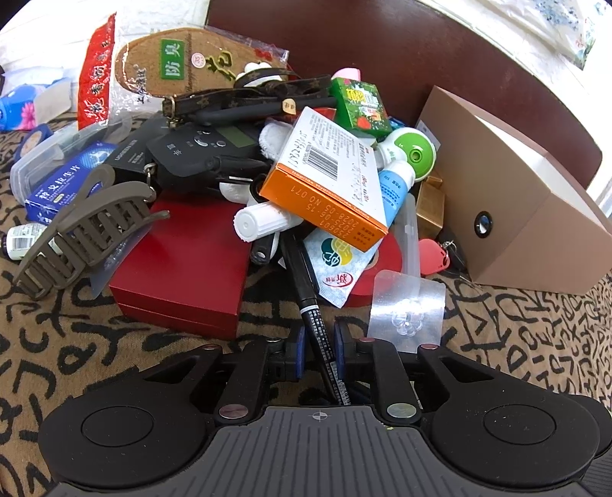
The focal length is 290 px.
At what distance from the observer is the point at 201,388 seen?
0.071 meters

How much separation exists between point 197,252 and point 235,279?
2.7 cm

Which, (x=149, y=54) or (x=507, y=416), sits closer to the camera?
(x=507, y=416)

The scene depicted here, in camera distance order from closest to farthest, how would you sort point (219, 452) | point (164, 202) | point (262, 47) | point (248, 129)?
point (219, 452) → point (164, 202) → point (248, 129) → point (262, 47)

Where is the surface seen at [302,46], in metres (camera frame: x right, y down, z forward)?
(-0.020, -0.281, 0.298)

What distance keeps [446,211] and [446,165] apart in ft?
0.191

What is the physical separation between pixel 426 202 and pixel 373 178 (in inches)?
4.65

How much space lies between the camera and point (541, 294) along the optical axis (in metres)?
0.276

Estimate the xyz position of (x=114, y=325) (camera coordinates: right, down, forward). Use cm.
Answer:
(-10.9, 3.5, 12.1)

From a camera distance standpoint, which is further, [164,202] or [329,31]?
[329,31]

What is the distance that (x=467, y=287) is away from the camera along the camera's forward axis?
237mm

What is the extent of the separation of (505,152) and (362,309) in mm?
196

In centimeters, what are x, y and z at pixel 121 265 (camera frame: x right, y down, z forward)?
(-9.9, 0.3, 12.1)

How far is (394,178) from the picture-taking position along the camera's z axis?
0.683ft

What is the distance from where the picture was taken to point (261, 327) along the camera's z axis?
158mm

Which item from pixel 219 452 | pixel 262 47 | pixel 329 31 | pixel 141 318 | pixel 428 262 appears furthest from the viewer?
pixel 329 31

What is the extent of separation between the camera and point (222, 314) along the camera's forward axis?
0.126 metres

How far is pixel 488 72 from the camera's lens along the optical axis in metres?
0.312

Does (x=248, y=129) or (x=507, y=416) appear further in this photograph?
(x=248, y=129)

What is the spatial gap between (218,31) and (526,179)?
0.313 m

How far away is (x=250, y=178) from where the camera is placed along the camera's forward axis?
0.473ft

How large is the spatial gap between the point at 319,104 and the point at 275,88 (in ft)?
0.153

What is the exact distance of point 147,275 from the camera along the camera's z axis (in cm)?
12.3
